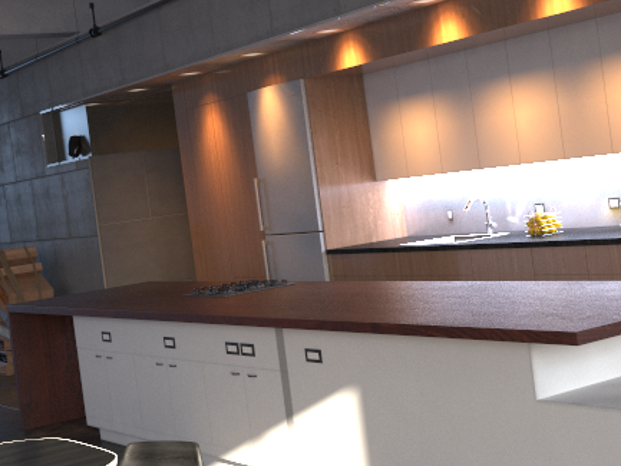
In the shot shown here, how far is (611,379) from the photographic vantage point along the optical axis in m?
5.05

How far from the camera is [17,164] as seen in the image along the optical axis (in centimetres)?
1530

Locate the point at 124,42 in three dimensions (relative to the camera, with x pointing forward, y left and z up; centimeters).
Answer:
(1217, 171, 178)

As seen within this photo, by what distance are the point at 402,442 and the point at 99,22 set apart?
9.12 m

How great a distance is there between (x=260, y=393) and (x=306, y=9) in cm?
336

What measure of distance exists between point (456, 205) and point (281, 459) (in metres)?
3.80

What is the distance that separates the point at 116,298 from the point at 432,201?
2.67 meters

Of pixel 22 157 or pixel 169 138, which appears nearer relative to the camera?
pixel 169 138

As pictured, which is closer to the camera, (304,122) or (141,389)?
(141,389)

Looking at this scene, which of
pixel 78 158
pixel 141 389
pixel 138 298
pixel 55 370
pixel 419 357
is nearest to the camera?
pixel 419 357

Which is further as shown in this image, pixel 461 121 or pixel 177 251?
pixel 177 251

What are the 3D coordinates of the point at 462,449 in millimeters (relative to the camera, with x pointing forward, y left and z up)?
(5351, -638, -910)

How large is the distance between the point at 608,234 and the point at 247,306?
7.49 feet

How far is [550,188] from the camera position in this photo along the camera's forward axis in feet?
29.7

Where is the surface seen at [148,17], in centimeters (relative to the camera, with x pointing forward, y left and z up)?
(1162, 143, 192)

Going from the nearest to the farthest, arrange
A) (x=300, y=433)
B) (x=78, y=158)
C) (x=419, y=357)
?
(x=419, y=357), (x=300, y=433), (x=78, y=158)

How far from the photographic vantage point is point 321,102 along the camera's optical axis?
10415 millimetres

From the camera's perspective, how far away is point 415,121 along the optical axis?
10030 mm

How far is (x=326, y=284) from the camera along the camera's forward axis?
7985mm

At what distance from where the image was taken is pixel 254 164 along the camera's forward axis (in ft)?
37.1

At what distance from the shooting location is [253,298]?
25.2ft

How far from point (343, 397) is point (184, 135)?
6.67m

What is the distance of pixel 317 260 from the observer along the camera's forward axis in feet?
34.3
